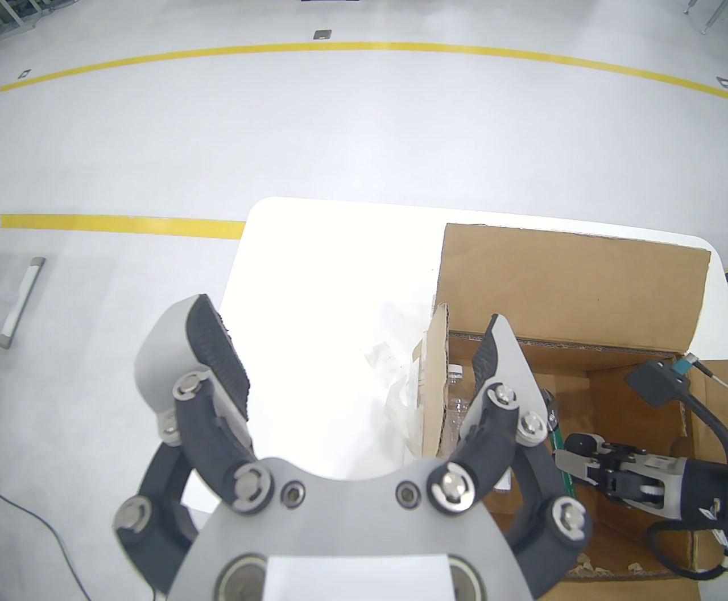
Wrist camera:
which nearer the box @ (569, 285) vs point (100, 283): The box @ (569, 285).
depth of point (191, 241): 126.7cm.
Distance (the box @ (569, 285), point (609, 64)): 241.0cm.
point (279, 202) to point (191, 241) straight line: 92.5cm.
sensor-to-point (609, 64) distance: 151.8cm.
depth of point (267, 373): 47.0cm.
